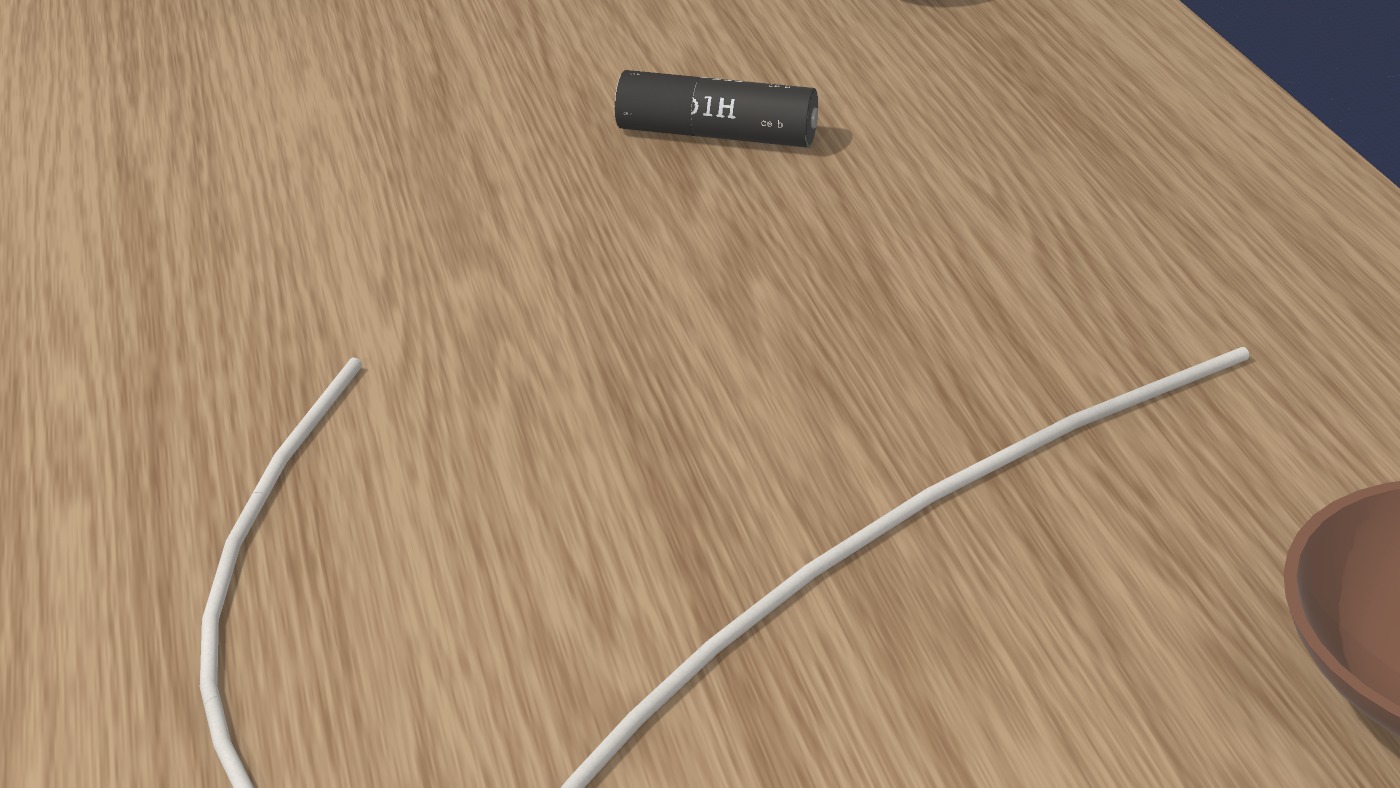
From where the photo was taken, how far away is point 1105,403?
21.29 inches

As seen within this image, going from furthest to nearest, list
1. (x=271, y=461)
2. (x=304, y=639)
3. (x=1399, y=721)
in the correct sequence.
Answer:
(x=271, y=461) → (x=304, y=639) → (x=1399, y=721)

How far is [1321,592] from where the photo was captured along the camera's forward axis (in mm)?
462

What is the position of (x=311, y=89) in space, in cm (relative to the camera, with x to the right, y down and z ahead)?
(-14.7, -11.6, 72.1)

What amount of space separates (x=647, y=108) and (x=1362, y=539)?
0.998 feet

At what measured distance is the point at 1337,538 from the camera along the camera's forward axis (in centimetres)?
47.0

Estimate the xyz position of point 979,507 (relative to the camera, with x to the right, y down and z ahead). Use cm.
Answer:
(7.5, 3.1, 51.1)

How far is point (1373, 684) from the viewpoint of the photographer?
44.8 centimetres

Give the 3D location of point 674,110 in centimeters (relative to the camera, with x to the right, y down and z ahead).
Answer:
(-0.9, -10.0, 67.1)

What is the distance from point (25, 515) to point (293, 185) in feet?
0.601

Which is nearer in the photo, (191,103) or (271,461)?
(271,461)

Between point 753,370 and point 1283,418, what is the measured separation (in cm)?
15.3

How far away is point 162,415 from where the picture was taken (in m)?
0.554

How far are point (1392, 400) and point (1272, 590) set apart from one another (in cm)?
9.6

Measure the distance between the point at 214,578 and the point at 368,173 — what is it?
21.7 cm

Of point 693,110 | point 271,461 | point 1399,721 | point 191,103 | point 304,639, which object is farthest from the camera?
point 191,103

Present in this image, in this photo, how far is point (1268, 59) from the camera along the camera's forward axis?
2742 mm

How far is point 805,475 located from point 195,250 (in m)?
0.233

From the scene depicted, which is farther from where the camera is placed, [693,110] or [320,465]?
[693,110]

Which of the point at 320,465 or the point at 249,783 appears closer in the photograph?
the point at 249,783

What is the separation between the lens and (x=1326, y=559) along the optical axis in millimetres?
466

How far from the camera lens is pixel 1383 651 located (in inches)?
18.01

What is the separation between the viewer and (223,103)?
0.714 meters
